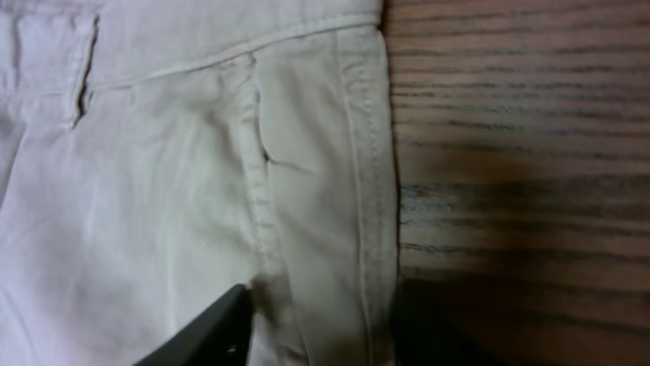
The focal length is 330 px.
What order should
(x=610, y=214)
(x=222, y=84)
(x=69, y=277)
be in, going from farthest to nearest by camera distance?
(x=69, y=277) > (x=222, y=84) > (x=610, y=214)

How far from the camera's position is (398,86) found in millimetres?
100

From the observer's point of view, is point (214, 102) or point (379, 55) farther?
point (214, 102)

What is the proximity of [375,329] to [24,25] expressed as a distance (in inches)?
8.57

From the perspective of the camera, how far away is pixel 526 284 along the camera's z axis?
8.7 cm

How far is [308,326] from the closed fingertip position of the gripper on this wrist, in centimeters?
1.0

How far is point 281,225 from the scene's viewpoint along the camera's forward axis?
103mm

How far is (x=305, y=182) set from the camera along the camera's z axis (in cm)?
10.2

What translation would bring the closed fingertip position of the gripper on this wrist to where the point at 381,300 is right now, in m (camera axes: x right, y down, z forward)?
(0.017, -0.001, 0.000)

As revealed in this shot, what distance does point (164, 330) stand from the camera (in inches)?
4.99

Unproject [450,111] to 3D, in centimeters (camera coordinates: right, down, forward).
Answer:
(3.7, -2.0, 9.4)

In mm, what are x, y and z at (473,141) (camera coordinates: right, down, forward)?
(42, -11, 92)

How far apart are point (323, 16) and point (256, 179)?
0.186ft

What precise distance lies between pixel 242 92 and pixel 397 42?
0.179 feet

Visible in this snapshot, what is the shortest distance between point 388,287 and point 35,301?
6.73 inches

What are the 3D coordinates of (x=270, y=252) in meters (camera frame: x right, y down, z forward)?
(-0.016, 0.022, 0.104)

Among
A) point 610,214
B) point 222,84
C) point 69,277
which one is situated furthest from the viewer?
point 69,277

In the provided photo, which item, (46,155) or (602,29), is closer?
(602,29)

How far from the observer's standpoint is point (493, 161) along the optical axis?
0.090 meters

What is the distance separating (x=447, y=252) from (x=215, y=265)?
2.98 inches

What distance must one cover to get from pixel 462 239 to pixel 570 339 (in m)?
0.035

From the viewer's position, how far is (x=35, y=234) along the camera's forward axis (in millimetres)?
161

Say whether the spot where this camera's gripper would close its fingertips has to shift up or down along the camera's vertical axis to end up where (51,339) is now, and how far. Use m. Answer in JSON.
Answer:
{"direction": "down", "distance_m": 0.038}

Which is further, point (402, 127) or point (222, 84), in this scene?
point (222, 84)

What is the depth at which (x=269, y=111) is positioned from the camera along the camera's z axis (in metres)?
0.109

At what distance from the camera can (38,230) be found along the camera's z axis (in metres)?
0.160

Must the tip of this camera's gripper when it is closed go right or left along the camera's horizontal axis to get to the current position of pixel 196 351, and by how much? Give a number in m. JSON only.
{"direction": "left", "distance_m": 0.022}
